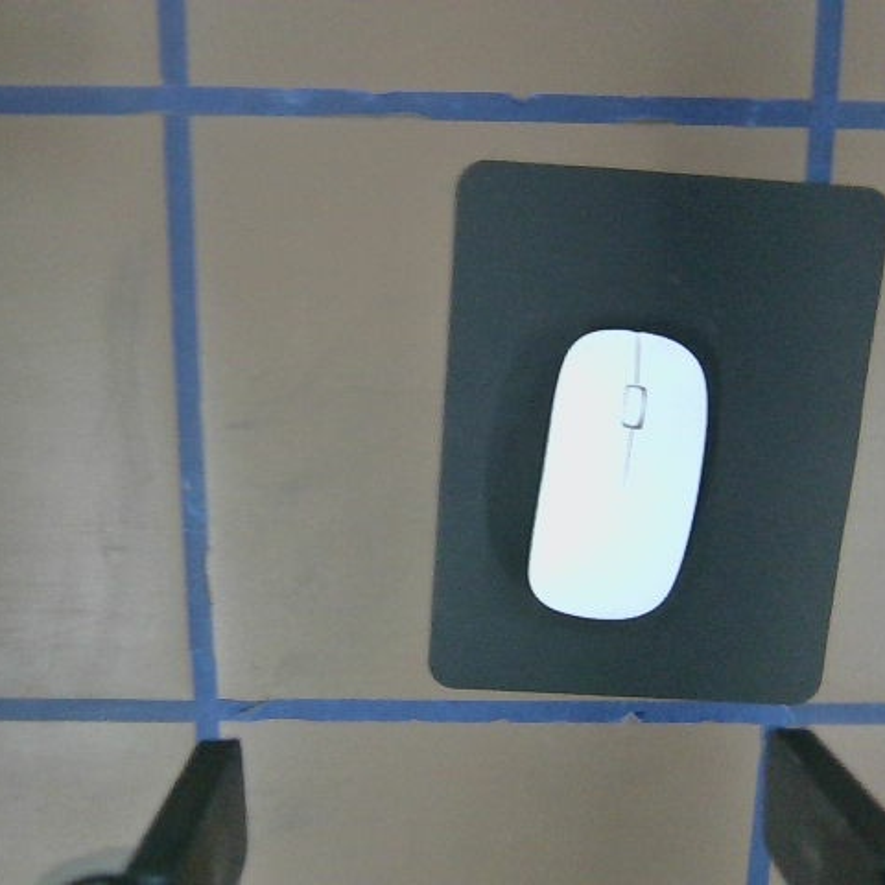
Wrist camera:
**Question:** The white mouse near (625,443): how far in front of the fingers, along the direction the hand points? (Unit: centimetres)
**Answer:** 16.2 cm

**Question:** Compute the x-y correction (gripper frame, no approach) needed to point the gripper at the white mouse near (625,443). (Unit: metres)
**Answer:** 0.058 m to the right / 0.040 m up

